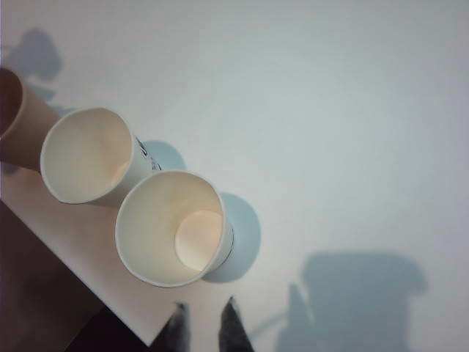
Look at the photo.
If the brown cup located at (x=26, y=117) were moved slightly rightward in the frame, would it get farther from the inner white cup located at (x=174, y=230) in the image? no
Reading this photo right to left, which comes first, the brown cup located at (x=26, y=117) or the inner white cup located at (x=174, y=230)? the inner white cup
